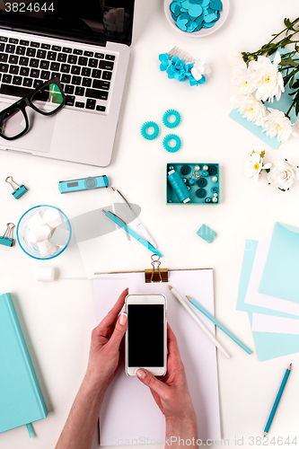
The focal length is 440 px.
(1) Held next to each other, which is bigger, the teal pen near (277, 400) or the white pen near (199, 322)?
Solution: the white pen
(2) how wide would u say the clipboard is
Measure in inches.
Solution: approx. 8.5 in
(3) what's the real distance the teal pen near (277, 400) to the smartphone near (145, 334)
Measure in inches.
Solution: approx. 10.2 in
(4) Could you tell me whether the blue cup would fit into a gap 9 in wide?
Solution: yes
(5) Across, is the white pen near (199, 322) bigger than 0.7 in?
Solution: no
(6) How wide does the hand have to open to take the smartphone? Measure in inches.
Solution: approx. 2.6 in
